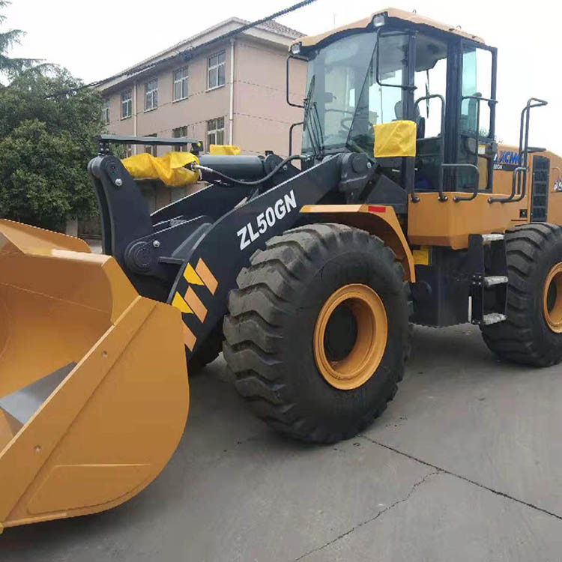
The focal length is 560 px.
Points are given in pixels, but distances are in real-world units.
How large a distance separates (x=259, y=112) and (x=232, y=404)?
1846cm

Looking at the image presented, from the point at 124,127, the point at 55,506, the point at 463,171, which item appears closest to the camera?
the point at 55,506

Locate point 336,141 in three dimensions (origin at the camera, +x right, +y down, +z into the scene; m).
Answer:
(0.47, -1.20, 4.79)

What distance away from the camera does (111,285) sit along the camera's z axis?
8.59 feet

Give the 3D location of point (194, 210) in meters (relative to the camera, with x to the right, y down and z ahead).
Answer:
(-0.75, -0.60, 4.80)

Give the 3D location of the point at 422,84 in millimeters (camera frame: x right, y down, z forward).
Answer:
(1193, -1661, 4703)

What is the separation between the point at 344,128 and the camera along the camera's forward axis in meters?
4.74

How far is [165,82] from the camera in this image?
25250 mm

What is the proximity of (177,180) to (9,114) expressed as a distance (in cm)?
1780

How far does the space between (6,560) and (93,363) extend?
0.91m

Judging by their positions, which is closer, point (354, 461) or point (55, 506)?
point (55, 506)

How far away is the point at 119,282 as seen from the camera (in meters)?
2.62

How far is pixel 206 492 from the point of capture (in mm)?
2973

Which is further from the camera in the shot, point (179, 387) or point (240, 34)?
point (240, 34)

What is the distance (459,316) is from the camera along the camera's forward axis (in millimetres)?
4770

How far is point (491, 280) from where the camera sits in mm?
4773

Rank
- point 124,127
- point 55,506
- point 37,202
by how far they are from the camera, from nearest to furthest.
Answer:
point 55,506 < point 37,202 < point 124,127

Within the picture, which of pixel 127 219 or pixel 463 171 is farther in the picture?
pixel 463 171

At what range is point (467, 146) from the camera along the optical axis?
502cm

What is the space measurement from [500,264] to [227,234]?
2.75 metres

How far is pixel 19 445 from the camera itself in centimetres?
223

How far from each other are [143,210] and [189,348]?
42.3 inches

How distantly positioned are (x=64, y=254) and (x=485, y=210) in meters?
3.55
